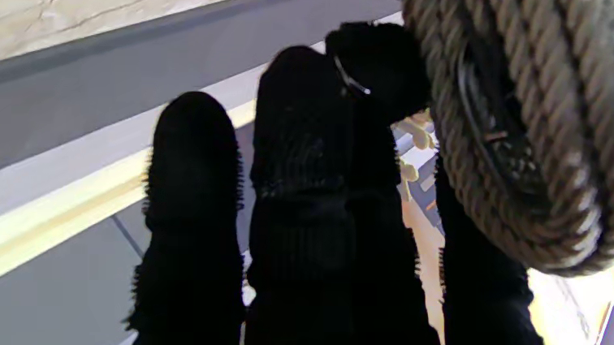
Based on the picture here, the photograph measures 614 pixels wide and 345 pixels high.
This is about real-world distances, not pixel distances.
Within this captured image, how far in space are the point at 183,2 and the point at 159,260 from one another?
414 mm

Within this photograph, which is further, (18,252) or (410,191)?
(410,191)

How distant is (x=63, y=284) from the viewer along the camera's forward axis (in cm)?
35.3

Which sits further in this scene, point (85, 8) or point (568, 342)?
point (568, 342)

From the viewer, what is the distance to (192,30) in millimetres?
483

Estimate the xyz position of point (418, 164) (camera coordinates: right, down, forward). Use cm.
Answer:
(14.2, -1.0, 54.6)

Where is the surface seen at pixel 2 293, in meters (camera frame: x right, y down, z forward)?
(-0.204, 0.082, 0.338)

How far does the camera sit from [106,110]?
16.29 inches

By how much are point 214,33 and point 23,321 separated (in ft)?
1.022

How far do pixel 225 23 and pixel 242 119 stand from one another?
123 mm

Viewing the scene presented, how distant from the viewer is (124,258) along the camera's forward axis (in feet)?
1.226

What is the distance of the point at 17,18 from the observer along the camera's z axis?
34.8cm

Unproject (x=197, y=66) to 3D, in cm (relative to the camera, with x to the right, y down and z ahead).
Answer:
(-10.8, -10.9, 47.0)

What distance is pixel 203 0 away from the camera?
47.9 cm

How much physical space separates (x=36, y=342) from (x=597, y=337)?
0.660 metres

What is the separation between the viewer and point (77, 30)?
0.408m

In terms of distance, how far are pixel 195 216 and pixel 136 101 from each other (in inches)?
13.97

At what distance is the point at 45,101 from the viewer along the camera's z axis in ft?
1.300

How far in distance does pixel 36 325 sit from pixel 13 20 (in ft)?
0.712

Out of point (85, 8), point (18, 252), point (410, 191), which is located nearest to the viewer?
point (18, 252)

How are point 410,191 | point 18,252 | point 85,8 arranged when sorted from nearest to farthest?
point 18,252 < point 85,8 < point 410,191

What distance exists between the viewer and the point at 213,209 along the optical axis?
107mm

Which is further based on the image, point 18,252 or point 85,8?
point 85,8
